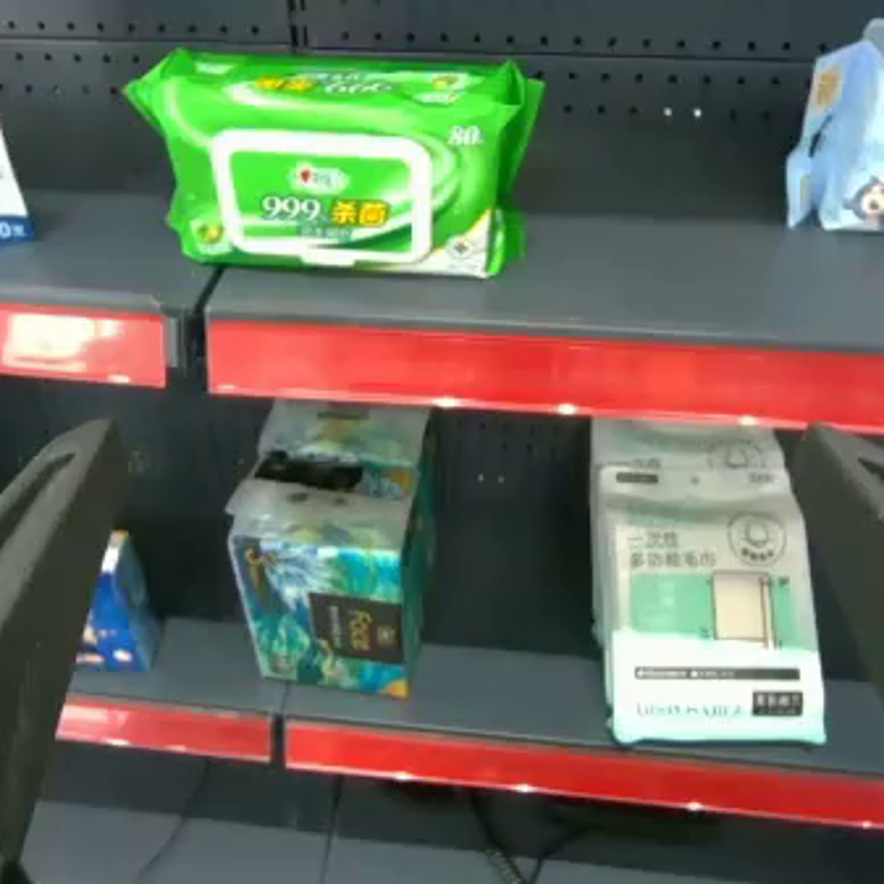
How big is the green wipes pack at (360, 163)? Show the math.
Actual size ≈ 18.0 cm
Endpoints: (171, 156), (515, 170)
Size in the image = √((515 − 171)² + (170 − 156)²) = 344 px
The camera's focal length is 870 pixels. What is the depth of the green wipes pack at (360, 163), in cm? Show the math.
Depth = focal length × actual size / size in the image = 870 × 18.0 / 344 = 45.5 cm
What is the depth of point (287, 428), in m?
0.71
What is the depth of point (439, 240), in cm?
45.9
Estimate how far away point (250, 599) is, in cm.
69.4
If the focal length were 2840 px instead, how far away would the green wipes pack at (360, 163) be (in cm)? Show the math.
Depth = focal length × actual size / size in the image = 2840 × 18.0 / 344 = 148.6 cm
